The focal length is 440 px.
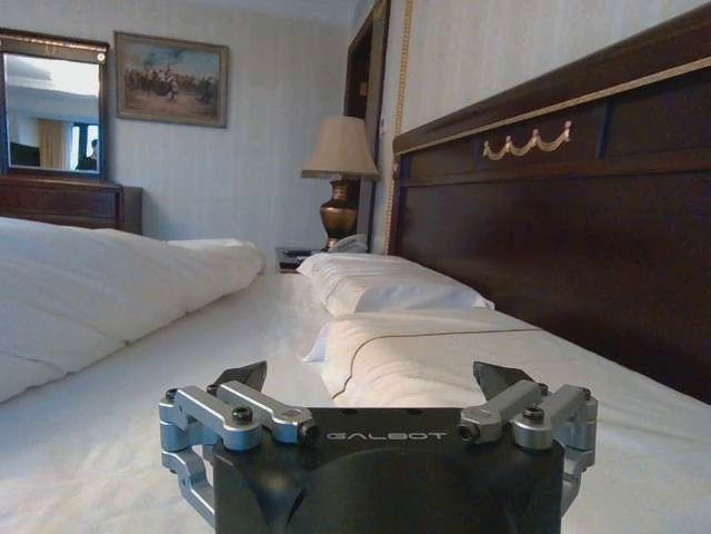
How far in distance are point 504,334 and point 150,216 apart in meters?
3.301

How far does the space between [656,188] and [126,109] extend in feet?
11.594

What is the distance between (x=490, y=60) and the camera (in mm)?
1291

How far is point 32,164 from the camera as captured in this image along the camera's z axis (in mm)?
3169

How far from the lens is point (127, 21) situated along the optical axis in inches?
124.52

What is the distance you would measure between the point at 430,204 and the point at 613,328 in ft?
3.035

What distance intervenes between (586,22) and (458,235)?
64.2 cm

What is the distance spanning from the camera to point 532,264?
3.275 feet

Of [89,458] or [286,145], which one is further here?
[286,145]

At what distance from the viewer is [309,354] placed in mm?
854

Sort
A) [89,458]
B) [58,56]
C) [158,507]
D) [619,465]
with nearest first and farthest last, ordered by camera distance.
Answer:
[619,465], [158,507], [89,458], [58,56]

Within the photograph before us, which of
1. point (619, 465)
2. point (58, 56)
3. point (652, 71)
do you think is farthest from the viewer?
point (58, 56)

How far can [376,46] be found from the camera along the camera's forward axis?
2.551 m

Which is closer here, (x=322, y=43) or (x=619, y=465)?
(x=619, y=465)

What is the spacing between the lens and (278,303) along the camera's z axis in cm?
127.5

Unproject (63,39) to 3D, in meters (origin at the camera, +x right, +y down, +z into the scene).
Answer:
(-2.037, -1.632, 3.068)

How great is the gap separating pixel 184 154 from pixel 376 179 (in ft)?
5.961

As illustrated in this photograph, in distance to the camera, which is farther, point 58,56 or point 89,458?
point 58,56

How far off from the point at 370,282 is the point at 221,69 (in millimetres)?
2864

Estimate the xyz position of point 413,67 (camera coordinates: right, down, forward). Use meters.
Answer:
(0.288, -0.917, 1.970)

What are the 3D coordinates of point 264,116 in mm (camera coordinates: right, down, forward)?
(-682, -1219, 3465)

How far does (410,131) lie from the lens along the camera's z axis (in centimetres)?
177.5

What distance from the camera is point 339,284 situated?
1.258m
